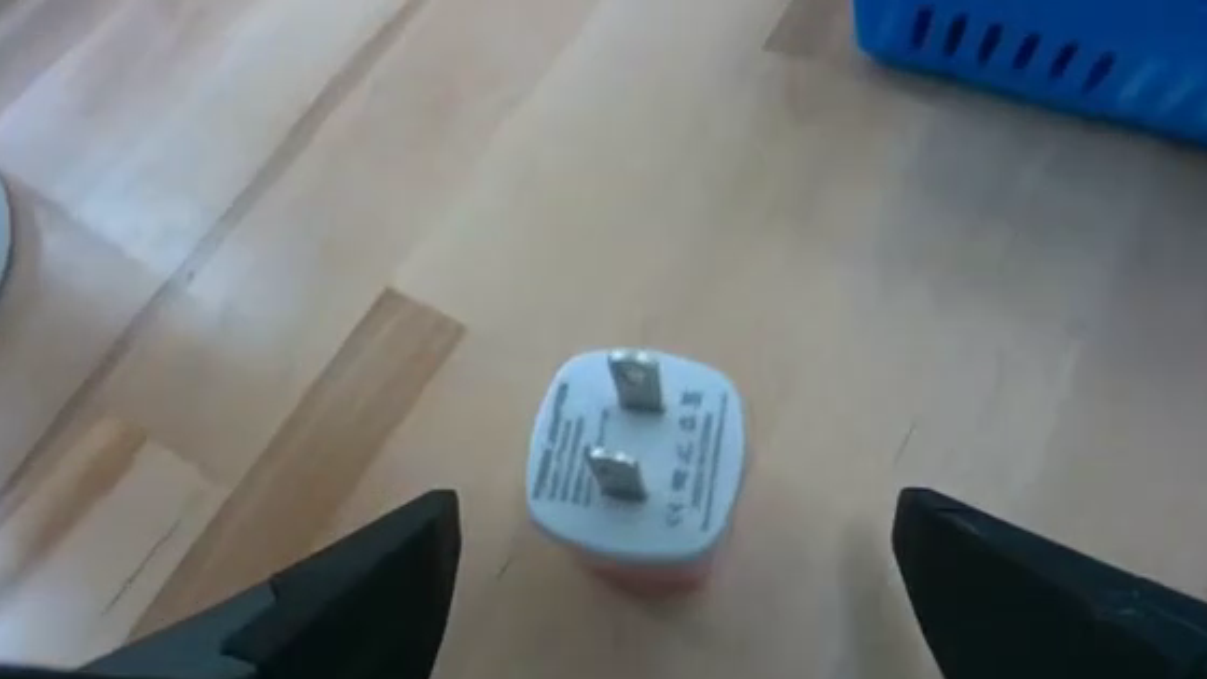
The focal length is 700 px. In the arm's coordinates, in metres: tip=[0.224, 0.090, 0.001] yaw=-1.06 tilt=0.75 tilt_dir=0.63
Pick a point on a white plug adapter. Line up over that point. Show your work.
White plug adapter: pixel (639, 468)
Going straight down, the gripper lands at: (682, 516)
Offset right in the picture ≈ -0.006 m
Offset up in the picture ≈ 0.003 m
Picture right, in the arm's axes = (cos(yaw), sin(yaw)) = (cos(-1.06), sin(-1.06)) = (0.489, -0.872)
Picture up, in the arm's axes = (-sin(yaw), cos(yaw)) = (0.872, 0.489)
Move = offset right × picture right + offset up × picture up = -0.006 × (0.489, -0.872) + 0.003 × (0.872, 0.489) = (0.000, 0.007) m
Goal = tip + move = (0.224, 0.090) + (0.000, 0.007) = (0.224, 0.097) m
Distance to move = √(0.000² + 0.007²) = 0.007 m
Already lined up (within 0.02 m)? 0.007 < 0.02, so yes
